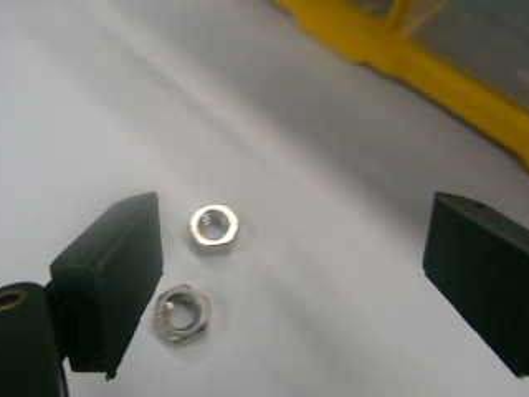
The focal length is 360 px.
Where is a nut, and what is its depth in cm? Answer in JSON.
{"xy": [185, 296], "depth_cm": 15.2}
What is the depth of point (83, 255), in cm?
6.8
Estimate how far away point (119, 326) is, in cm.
7.3
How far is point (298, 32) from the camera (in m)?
0.25
